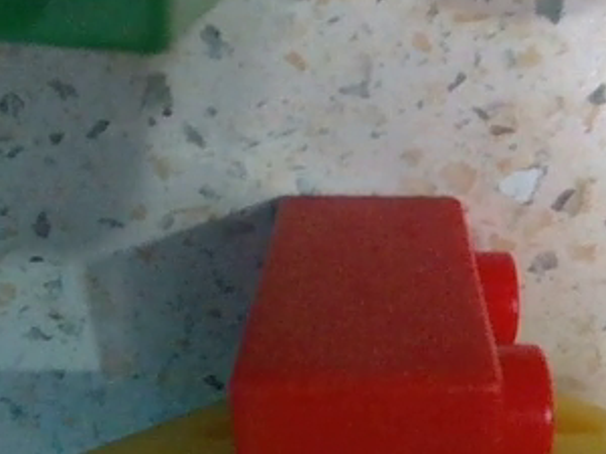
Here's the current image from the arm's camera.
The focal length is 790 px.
(1) From where this photo was taken, how far away is point (514, 442)?
Solution: 66 mm
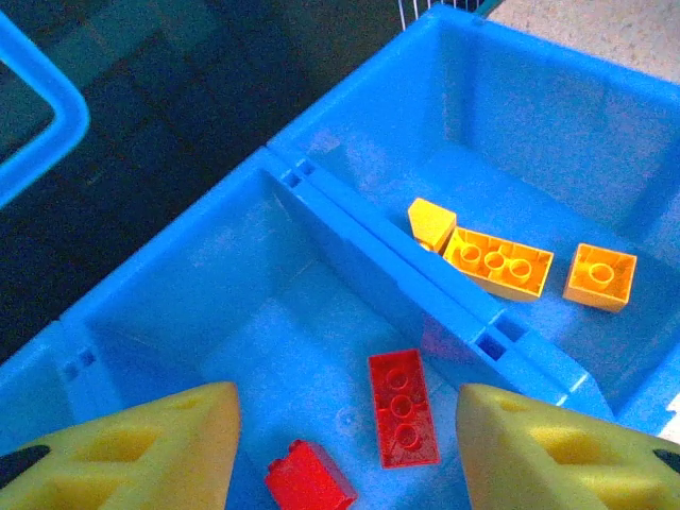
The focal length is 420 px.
(2) From where this photo was taken, how far away is point (516, 119)?
Solution: 275 mm
